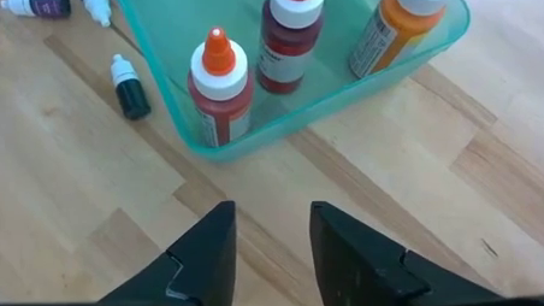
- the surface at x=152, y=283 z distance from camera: 0.062 m
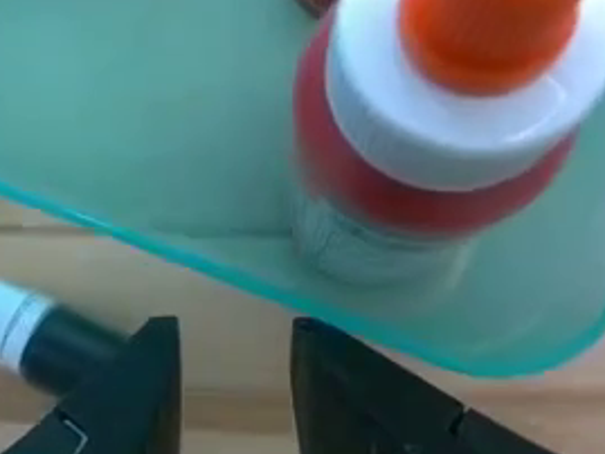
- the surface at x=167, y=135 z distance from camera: 0.171 m
